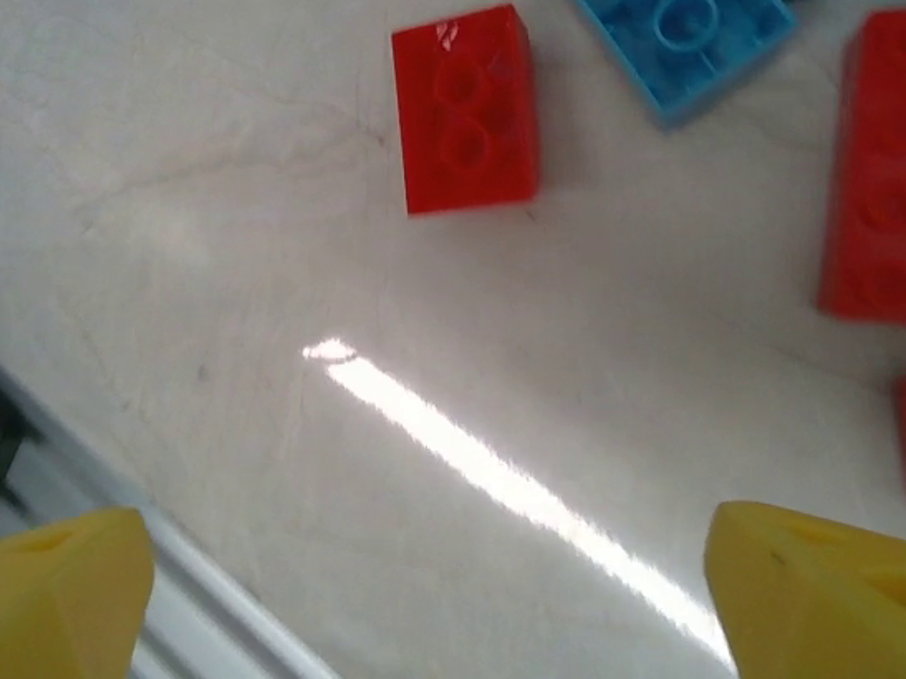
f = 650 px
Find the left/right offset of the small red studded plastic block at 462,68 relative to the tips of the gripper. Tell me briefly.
0.009 metres to the right, more or less.
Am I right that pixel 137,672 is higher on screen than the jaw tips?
No.
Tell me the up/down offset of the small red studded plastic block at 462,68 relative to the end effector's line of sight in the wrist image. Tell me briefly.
A correction of 0.052 metres up.
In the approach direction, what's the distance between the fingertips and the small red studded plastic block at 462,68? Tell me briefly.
Estimated 0.100 metres.
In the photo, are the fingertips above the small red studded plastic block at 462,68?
No.
